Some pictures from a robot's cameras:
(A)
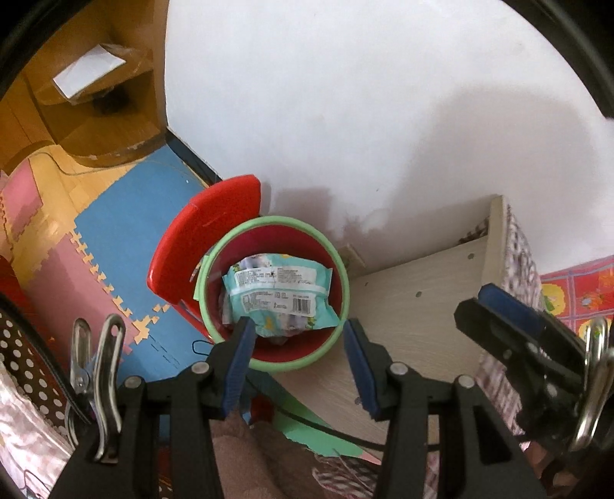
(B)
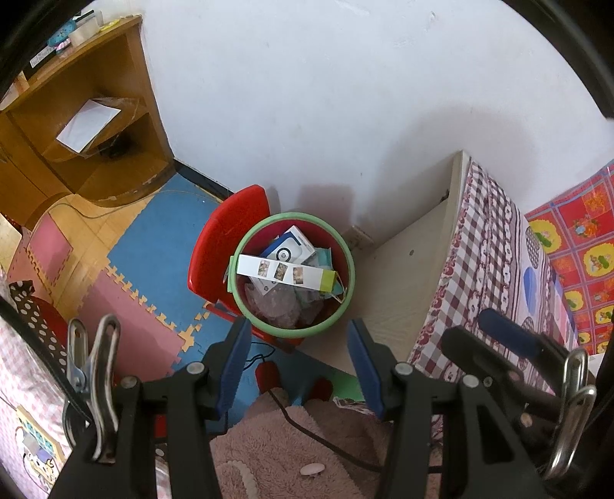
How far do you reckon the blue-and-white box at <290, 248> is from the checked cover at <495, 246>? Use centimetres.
Roughly 37.5 cm.

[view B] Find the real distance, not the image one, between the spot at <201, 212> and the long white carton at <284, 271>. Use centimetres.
Roughly 69.3 cm.

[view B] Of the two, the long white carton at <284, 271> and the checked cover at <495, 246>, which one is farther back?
The long white carton.

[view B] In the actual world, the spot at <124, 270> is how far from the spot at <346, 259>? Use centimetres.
Roughly 91.8 cm.

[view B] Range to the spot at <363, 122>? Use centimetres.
Roughly 35.8 cm.

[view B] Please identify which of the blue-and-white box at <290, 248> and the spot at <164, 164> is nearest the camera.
The blue-and-white box at <290, 248>.

